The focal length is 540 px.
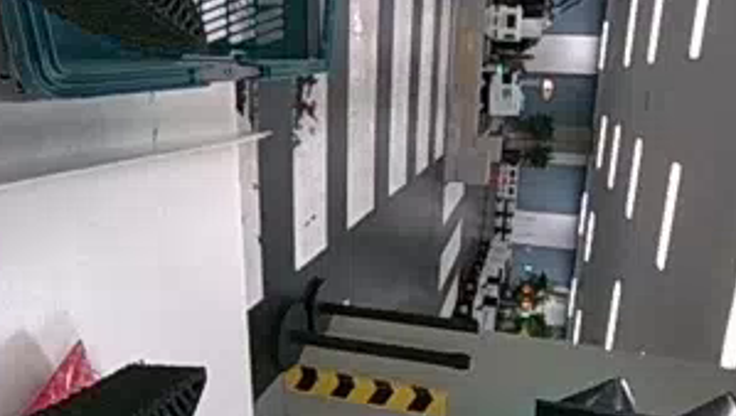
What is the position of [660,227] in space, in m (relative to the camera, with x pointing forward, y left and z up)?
(6.152, -3.522, -0.238)

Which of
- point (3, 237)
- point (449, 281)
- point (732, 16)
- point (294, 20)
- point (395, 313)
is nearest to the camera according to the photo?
point (3, 237)

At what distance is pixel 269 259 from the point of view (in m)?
2.409

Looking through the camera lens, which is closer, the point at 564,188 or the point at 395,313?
the point at 395,313

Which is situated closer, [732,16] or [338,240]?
[338,240]

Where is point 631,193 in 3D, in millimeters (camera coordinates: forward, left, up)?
(8015, -4104, 230)

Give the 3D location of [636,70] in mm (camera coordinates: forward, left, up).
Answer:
(8553, -4469, 2299)

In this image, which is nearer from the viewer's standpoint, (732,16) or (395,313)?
(395,313)

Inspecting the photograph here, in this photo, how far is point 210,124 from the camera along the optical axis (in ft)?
1.917

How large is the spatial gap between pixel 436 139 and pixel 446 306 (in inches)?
123.44

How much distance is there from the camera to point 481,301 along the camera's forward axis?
31.571ft

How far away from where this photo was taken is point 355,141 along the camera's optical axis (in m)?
3.317

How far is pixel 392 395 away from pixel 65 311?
2229 millimetres

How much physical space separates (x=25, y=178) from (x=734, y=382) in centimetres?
315.5

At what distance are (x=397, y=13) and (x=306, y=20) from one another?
373.6 cm

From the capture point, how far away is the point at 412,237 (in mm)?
5273

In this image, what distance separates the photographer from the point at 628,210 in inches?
321.54

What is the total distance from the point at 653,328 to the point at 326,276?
15.449 feet

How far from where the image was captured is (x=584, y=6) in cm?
1230.7

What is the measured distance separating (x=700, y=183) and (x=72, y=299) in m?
5.678

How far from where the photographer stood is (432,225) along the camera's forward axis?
6.204 metres

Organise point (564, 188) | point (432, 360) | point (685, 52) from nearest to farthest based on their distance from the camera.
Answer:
point (432, 360) < point (685, 52) < point (564, 188)

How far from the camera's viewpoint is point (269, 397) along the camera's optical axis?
2514 millimetres
